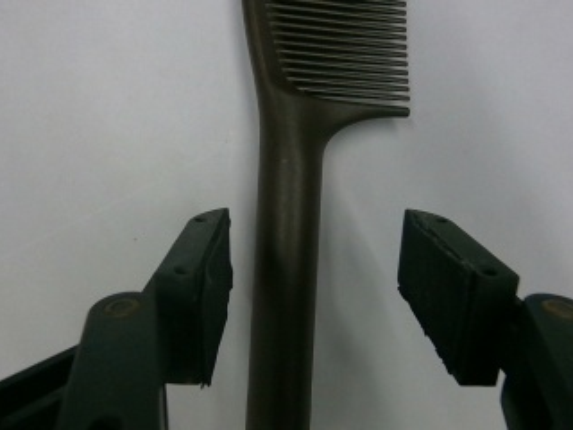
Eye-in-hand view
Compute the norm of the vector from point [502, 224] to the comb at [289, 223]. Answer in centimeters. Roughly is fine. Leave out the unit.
8

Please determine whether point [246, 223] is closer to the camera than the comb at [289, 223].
No.

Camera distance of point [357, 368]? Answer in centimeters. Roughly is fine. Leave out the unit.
13

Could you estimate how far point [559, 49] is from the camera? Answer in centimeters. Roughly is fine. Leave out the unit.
13

